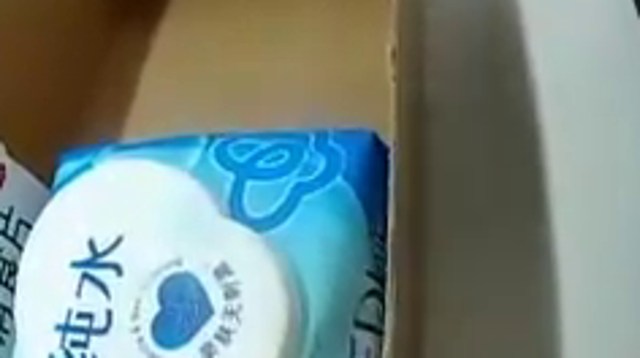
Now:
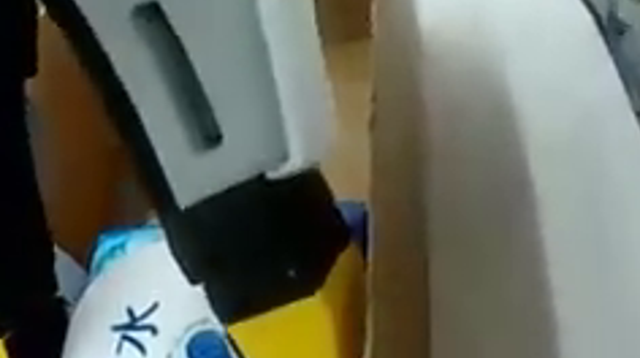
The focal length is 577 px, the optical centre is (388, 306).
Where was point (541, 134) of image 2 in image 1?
[553, 63]
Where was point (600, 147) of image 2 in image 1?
[616, 85]
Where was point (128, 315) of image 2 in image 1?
[90, 250]
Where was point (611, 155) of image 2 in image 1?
[627, 95]
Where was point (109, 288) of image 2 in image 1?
[69, 216]
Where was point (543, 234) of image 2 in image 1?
[551, 173]
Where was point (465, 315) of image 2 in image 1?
[462, 256]
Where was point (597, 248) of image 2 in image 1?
[608, 194]
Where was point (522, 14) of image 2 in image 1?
out of view
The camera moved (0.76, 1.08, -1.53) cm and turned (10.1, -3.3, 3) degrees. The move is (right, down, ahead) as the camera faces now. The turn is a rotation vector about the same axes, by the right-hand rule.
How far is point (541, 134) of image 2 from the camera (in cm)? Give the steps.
Same point in image 1: (553, 63)
Lens distortion: too large to triangulate
Depth by eye ≈ 21.9 cm
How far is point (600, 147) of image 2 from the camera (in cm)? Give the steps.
Same point in image 1: (616, 85)
Lens distortion: too large to triangulate
Depth by eye ≈ 20.9 cm
